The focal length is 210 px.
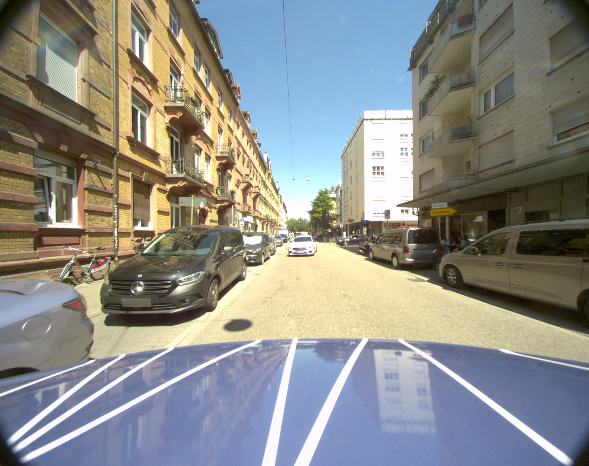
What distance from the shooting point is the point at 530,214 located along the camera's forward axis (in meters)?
8.62

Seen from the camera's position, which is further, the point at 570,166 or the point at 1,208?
the point at 570,166

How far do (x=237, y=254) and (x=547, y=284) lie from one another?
686cm

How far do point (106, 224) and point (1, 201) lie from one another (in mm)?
2603

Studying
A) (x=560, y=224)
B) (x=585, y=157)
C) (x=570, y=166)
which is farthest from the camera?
(x=560, y=224)

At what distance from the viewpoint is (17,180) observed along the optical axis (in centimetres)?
521

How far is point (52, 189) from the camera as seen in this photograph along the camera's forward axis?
6746 millimetres

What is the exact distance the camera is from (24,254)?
5.12m

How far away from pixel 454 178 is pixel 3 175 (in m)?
18.5

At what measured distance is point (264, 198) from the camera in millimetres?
41336

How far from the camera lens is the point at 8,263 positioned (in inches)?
186

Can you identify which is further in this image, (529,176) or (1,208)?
(529,176)

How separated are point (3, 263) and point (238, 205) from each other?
18.7 meters

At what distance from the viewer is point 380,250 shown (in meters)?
11.1

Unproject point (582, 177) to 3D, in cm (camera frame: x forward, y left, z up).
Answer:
(703, -976, 195)

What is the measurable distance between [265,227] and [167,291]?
39675mm

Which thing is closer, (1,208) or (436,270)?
(1,208)

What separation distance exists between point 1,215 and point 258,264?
727 centimetres

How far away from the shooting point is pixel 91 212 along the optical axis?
6.65 metres

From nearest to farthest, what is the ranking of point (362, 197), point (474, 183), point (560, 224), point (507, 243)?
point (507, 243), point (560, 224), point (474, 183), point (362, 197)

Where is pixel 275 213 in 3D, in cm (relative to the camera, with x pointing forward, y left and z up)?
(6161, 598, 640)

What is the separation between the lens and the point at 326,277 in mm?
7906

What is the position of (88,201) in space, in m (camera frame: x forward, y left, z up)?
(6.64, 6.64, 1.09)
